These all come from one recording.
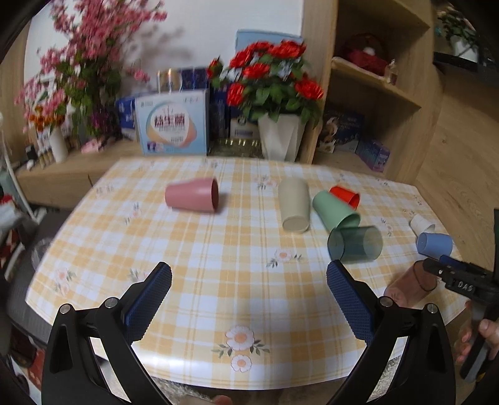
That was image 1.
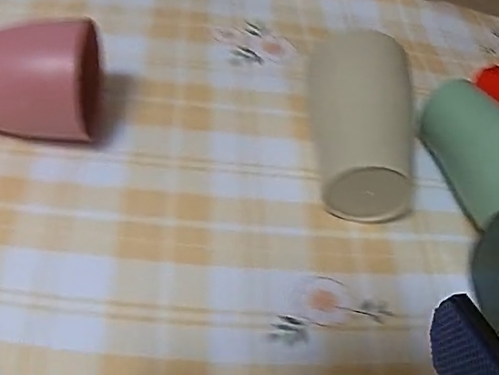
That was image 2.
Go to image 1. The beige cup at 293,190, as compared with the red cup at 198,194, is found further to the right in the image.
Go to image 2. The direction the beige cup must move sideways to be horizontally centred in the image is left.
